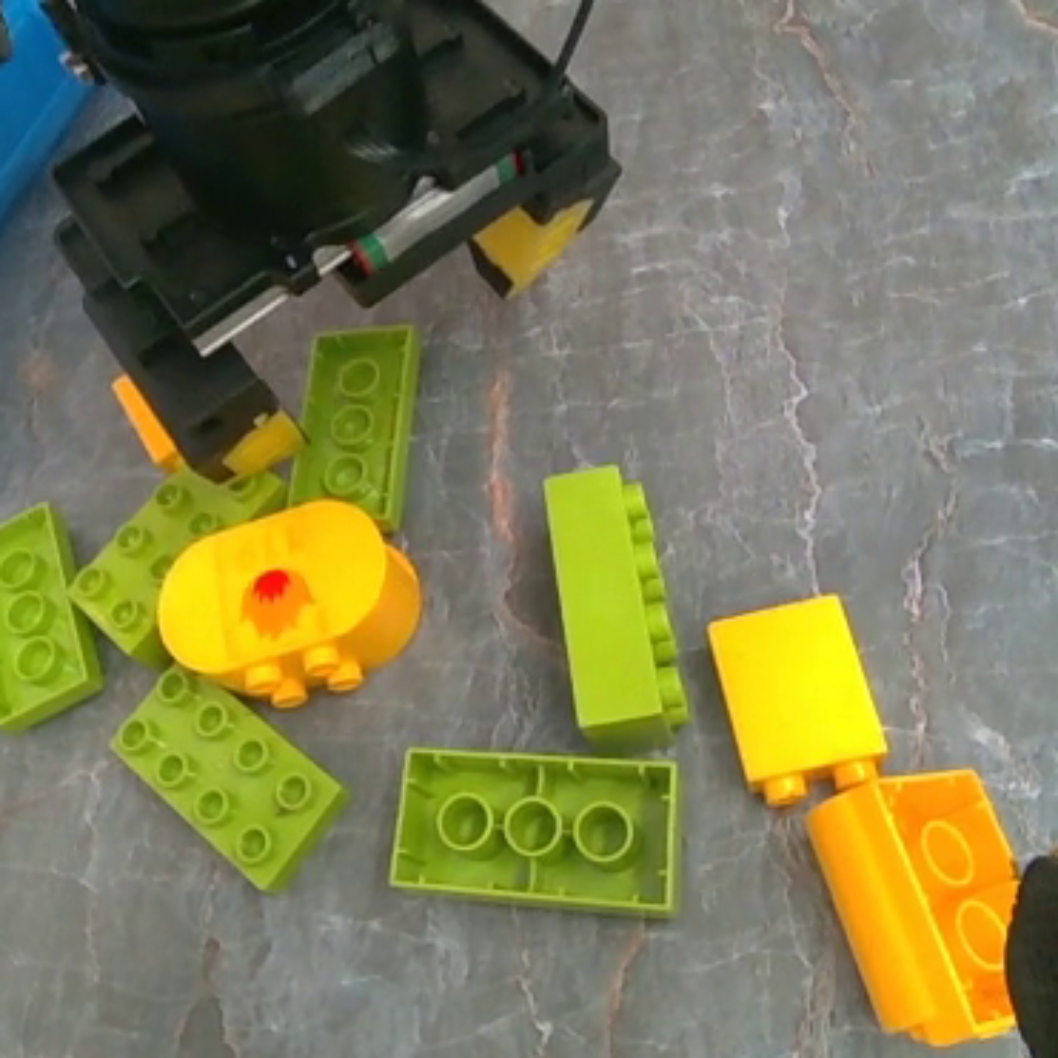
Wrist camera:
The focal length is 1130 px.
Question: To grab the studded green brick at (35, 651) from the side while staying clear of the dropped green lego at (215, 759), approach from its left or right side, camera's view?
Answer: left

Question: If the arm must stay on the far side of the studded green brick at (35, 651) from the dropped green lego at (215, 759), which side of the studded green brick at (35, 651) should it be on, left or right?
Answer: left

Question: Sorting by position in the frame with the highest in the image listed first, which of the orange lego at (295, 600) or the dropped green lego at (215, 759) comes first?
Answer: the orange lego

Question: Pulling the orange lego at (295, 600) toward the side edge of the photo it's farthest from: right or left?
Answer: right

